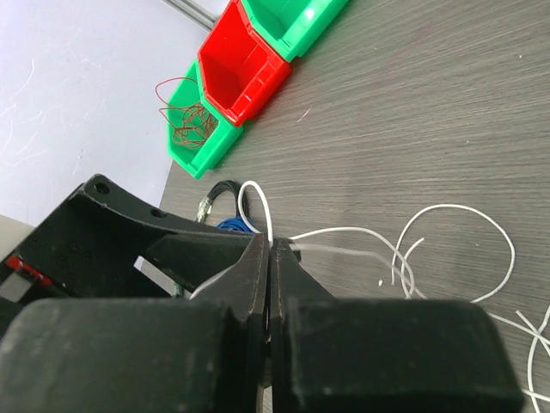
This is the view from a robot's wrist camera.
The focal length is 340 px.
Q: How far back from the lens is pixel (123, 83)?
A: ~0.750 m
Q: How far from pixel (304, 198) is pixel (412, 74)?
A: ~0.166 m
Q: the camera and pixel (412, 74) less than 0.1 m apart?
A: no
Q: How far back from the lens is pixel (366, 219)?
A: ~0.313 m
Q: Please estimate how far pixel (499, 311) lies from pixel (66, 182).
A: ~0.760 m
Q: What's the distance from my viewpoint to pixel (66, 182)?
A: ~0.692 m
